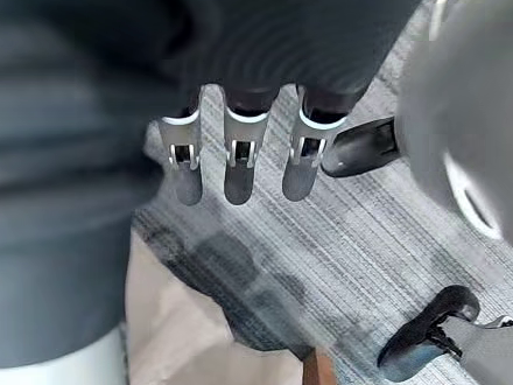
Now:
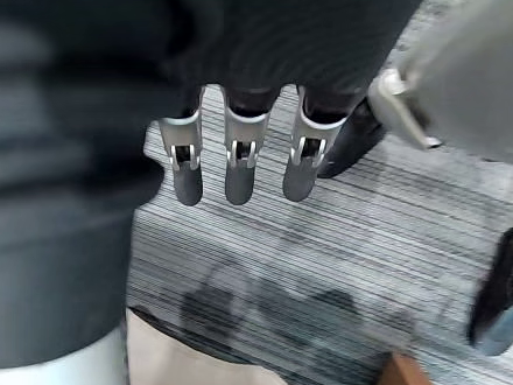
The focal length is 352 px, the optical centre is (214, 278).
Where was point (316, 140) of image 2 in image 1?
on the gripper
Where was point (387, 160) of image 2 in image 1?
[385, 185]
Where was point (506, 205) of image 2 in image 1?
[457, 266]
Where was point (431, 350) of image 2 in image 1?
[347, 359]
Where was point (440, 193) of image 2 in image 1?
[413, 232]
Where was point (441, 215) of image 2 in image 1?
[405, 251]
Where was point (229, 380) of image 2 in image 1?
[180, 297]
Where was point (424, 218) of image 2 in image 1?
[392, 248]
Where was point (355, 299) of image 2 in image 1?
[306, 291]
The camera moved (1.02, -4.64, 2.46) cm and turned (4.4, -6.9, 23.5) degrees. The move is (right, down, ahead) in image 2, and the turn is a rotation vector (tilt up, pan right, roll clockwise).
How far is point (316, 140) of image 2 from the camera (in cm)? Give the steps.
In image 1: it moves with the camera, so can't triangulate
Estimated depth ≈ 13.5 cm
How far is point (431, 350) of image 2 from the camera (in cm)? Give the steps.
In image 1: (347, 359)
Lens distortion: small
Without the rotation = (347, 359) rotated by (-4.4, 6.9, -23.5) degrees = (429, 319)
Parallax in y = 319 - 350 = -31 px
Pixels from centre = 319 - 278 = 41 px
Depth = (focal length * move down - pixels from centre * move ahead) / parallax = (352 * (-4.64) - 41 * 2.46) / (-31) = (-1633.28 - 100.86) / (-31) = -1734.14 / (-31) = 55.9 cm
